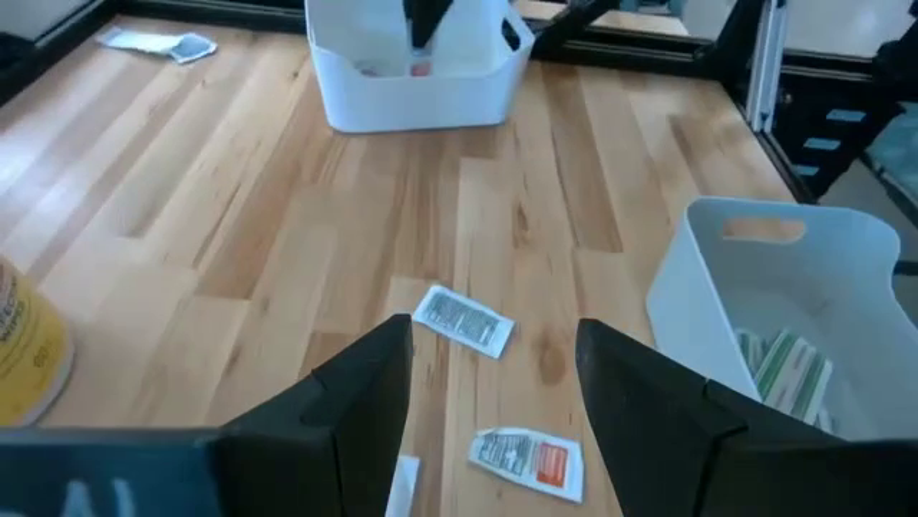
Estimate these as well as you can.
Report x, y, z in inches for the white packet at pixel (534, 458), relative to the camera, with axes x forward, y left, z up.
(10.1, -1.6, -4.3)
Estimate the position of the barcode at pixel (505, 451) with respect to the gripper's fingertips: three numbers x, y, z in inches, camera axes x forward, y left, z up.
(5.8, -0.5, -3.4)
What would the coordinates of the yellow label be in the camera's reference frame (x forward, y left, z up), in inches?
(9.2, 8.5, -1.4)
